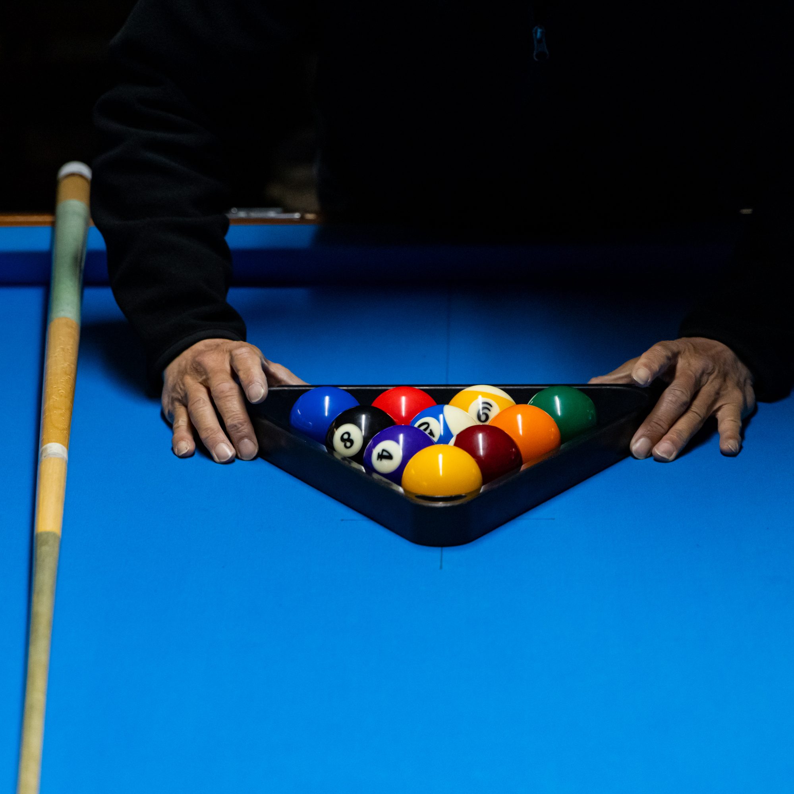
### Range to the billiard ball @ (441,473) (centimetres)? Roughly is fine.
approx. 107 centimetres

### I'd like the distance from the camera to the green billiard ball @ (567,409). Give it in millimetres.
approx. 1180 millimetres

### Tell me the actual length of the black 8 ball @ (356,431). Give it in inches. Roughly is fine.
approx. 2 inches

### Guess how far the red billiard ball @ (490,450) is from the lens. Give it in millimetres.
approx. 1114 millimetres

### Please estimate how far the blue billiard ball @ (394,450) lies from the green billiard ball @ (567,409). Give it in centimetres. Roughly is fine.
approx. 16 centimetres

